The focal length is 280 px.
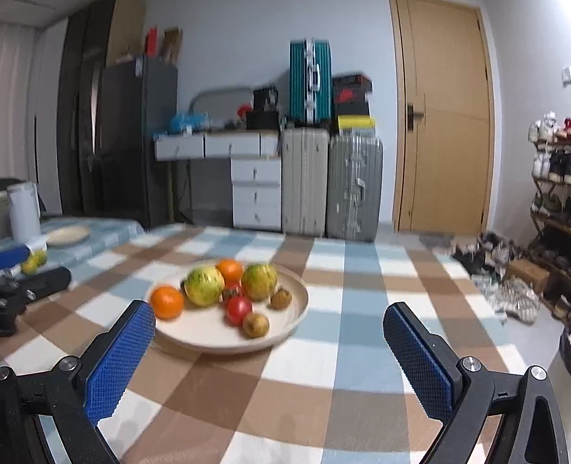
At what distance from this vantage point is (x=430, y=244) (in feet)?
6.78

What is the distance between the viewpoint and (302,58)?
1.64 metres

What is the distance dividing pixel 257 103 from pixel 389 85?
1.17m

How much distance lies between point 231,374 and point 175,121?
226.1 centimetres

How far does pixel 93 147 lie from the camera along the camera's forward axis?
2.09 metres

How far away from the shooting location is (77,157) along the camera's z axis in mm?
2155

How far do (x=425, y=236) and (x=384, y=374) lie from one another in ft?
7.61

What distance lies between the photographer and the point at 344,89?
1789mm

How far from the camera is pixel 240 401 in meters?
0.20

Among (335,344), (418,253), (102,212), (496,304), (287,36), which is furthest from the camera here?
(102,212)

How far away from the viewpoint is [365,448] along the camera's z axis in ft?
0.50

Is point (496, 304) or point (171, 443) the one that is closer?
point (171, 443)

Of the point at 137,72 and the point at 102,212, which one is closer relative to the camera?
the point at 137,72

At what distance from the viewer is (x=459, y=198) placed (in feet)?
7.23

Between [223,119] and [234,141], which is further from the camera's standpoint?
[223,119]

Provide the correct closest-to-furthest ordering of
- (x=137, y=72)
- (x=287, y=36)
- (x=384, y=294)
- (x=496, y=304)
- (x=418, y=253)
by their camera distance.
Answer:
1. (x=384, y=294)
2. (x=418, y=253)
3. (x=496, y=304)
4. (x=137, y=72)
5. (x=287, y=36)

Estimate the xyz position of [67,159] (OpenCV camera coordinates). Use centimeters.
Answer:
(-227.5, -75.6, 218.4)

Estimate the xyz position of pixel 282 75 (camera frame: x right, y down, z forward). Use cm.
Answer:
(-1.0, -134.2, 212.1)

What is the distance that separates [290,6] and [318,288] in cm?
259.9

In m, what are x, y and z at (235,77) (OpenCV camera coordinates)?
(-0.430, -1.371, 2.172)

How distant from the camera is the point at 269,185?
189.4cm

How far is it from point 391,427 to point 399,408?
2.3cm

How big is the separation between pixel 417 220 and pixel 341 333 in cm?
233.5
